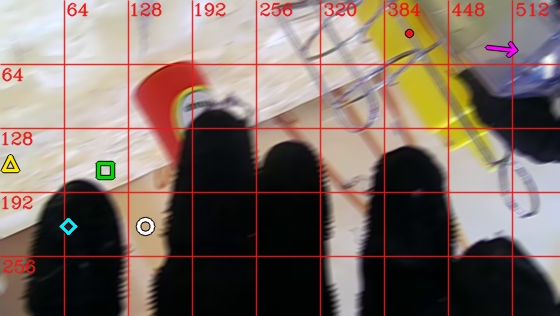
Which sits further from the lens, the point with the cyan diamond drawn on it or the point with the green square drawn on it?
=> the point with the green square drawn on it
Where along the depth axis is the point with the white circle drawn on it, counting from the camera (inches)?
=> 17.4in
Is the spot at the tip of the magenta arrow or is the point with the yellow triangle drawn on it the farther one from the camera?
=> the point with the yellow triangle drawn on it
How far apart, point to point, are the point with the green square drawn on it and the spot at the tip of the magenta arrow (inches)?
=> 12.7in
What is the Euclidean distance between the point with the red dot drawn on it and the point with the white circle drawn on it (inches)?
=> 12.0in
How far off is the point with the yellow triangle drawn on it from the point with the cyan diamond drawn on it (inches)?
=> 9.0in
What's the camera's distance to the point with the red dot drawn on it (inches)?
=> 11.5in
